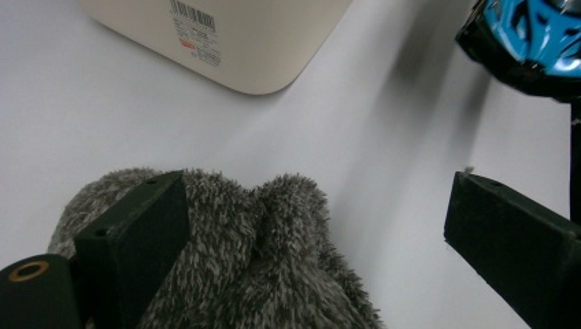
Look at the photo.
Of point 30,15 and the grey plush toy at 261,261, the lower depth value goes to the grey plush toy at 261,261.
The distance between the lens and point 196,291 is 115 mm.
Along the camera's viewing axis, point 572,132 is 217 mm out.
